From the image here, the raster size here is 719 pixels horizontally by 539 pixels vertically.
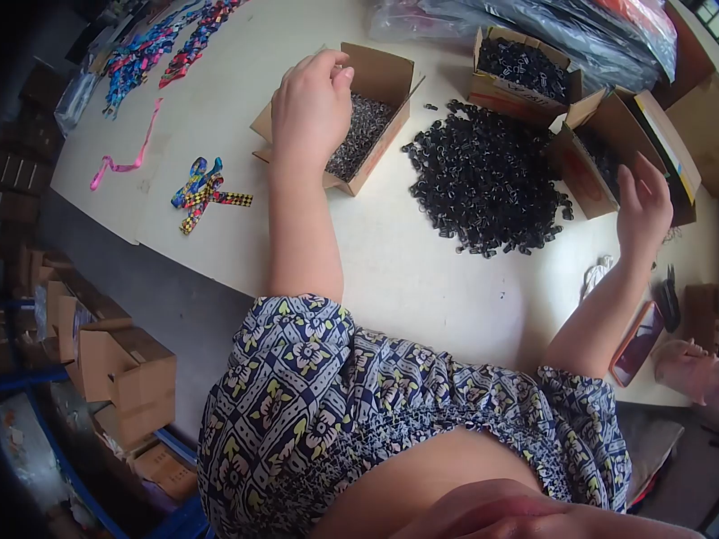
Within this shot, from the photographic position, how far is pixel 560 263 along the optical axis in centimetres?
34.4

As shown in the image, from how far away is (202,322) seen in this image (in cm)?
124.8

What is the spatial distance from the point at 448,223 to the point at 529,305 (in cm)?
17.6

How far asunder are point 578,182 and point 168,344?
6.236 feet

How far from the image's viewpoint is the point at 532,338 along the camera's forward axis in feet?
1.143

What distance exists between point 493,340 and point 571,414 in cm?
17.2

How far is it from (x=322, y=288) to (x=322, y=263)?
29 mm

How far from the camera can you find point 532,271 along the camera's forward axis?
35.5 centimetres

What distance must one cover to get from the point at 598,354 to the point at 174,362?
1632mm

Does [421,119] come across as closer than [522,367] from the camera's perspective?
No

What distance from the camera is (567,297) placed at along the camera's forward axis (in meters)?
0.339

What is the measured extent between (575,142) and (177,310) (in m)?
1.713

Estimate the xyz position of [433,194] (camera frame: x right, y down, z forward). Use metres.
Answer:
(0.105, -0.108, 0.378)

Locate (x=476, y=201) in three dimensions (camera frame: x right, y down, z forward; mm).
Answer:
(163, -97, 357)

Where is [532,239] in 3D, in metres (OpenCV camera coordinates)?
(0.254, -0.045, 0.350)

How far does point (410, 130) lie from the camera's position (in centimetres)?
39.8

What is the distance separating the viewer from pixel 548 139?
0.352 metres

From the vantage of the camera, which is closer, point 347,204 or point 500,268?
point 500,268

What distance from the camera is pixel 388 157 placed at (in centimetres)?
40.2

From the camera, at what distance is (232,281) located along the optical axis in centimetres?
43.0
